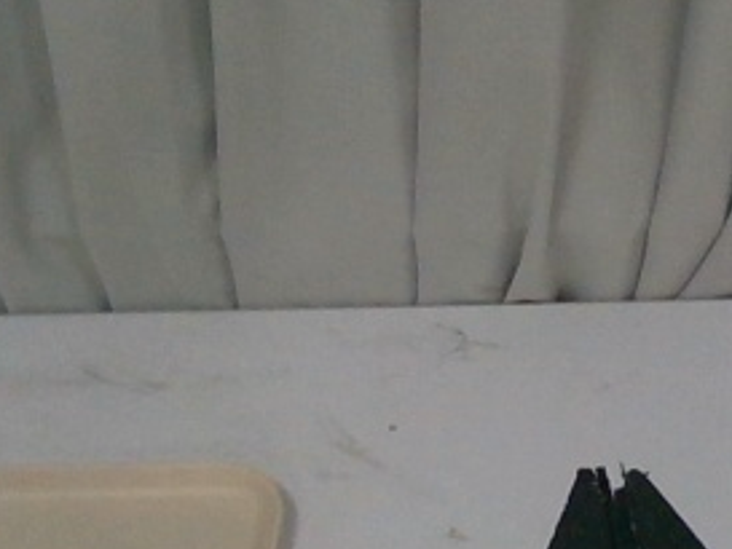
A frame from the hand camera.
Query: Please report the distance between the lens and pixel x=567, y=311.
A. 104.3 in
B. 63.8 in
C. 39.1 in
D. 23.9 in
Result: D
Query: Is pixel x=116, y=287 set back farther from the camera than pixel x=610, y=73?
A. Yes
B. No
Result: A
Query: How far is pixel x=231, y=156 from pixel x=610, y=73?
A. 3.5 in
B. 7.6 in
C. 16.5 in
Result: B
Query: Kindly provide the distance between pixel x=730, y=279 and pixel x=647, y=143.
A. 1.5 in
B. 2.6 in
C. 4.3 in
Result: C
